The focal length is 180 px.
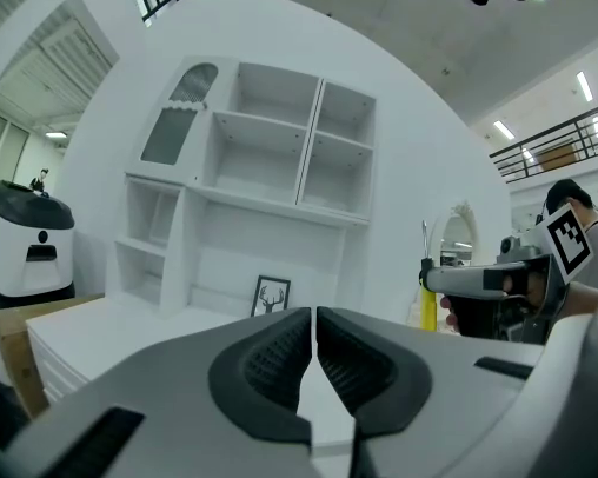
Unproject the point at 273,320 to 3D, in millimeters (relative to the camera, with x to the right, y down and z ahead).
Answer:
(-14, 44, 93)

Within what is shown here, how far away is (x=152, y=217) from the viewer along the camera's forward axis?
76.3cm

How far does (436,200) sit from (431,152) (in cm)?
37.9

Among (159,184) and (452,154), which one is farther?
(452,154)

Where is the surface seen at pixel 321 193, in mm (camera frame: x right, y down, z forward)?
(118, -236, 899)

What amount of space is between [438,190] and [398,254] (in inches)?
23.45

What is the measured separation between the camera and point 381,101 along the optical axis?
0.97 meters

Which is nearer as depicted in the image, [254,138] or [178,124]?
[178,124]

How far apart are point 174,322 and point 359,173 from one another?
3.375 feet

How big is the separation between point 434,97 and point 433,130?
482mm

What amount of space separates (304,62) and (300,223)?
112.9 cm

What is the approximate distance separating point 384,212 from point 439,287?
905 mm

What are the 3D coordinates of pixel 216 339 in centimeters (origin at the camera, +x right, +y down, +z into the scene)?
(-3.6, 4.4, 7.0)

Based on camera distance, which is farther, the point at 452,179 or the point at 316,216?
the point at 452,179

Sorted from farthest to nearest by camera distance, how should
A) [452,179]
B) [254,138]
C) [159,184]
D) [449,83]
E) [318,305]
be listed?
1. [449,83]
2. [452,179]
3. [318,305]
4. [254,138]
5. [159,184]

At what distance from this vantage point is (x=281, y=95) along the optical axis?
32.06 inches

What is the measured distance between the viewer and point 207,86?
59.3 centimetres

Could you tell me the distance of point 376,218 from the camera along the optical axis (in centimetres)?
95.3

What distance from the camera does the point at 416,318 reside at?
0.89 metres

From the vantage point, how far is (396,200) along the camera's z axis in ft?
3.19

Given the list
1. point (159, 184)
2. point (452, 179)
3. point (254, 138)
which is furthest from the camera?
point (452, 179)

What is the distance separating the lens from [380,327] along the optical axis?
3.07 inches

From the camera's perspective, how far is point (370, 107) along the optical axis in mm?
759
